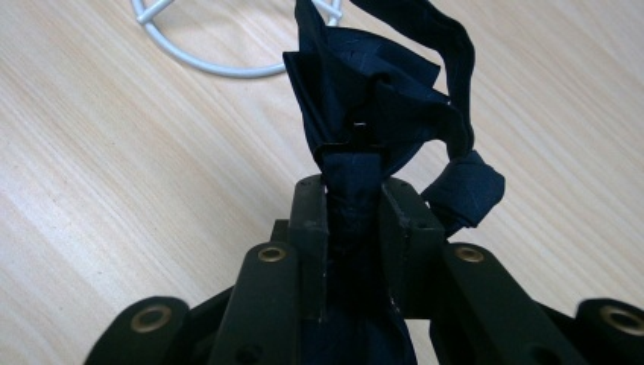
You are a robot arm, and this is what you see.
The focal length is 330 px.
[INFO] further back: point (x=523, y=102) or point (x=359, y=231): Point (x=523, y=102).
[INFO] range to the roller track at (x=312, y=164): Not in this picture.
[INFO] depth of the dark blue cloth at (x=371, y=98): 4.1 inches.
